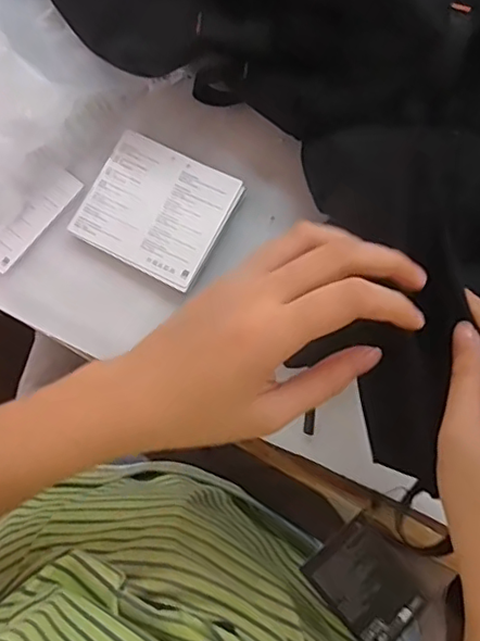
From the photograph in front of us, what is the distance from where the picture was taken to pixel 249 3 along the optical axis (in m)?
0.38

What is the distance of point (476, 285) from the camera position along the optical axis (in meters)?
0.42

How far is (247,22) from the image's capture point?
0.39 m

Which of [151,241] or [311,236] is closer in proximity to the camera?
[311,236]

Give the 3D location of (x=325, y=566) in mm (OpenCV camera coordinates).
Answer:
(50, 144, 359)

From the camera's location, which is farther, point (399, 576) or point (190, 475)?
point (190, 475)

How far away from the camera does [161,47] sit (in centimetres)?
40.3

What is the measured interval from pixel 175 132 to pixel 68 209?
0.10 m

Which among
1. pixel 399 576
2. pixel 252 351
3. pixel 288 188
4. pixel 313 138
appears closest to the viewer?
pixel 252 351

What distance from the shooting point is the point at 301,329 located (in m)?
0.25

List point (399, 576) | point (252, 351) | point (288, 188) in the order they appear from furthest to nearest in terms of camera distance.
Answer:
point (288, 188) → point (399, 576) → point (252, 351)

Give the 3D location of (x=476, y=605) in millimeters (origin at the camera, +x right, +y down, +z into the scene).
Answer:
(106, 128, 272)

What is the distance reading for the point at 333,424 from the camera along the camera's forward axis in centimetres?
41.2

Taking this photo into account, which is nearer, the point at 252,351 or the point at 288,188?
the point at 252,351

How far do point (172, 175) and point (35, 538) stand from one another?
263 mm

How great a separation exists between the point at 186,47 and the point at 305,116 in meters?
0.09

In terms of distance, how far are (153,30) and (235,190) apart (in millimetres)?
118

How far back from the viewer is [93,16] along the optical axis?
1.392 ft

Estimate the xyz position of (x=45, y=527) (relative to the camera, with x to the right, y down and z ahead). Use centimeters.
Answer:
(-12.1, 12.9, 39.3)

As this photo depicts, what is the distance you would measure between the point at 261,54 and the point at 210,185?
0.325 ft

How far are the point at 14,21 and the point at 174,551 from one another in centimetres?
35.2

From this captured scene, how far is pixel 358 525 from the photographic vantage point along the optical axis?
1.185 feet

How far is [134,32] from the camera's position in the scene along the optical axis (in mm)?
400
